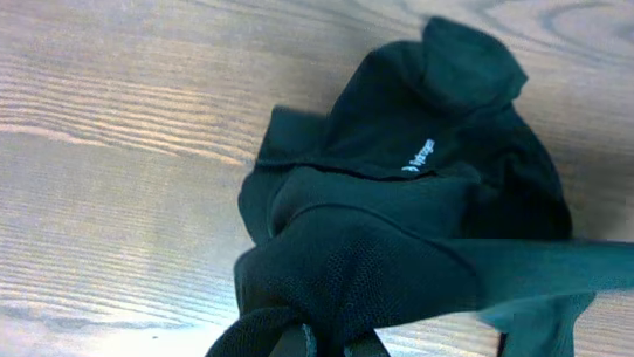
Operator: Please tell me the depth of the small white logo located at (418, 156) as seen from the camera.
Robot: 43 cm
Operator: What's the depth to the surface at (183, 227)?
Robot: 43 cm
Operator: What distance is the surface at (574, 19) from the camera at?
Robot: 49 cm
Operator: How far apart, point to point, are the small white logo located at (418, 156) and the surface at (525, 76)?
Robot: 18 cm
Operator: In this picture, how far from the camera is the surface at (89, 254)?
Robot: 42 cm
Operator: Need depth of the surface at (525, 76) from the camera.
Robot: 47 cm
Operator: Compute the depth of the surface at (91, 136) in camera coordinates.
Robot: 44 cm
